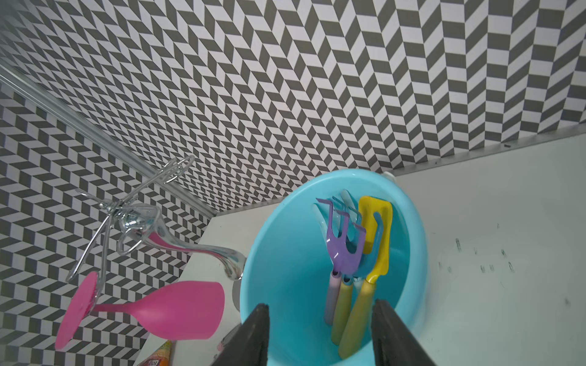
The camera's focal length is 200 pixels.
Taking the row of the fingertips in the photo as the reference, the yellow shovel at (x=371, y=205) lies above it.
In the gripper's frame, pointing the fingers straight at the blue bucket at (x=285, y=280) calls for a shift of 4 cm to the left and 16 cm down.
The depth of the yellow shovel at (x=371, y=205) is 26 cm.
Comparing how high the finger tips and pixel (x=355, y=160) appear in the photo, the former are lower.
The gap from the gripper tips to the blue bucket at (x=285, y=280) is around 22 cm.
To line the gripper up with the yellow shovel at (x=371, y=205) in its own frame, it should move 7 cm to the right and 4 cm down.
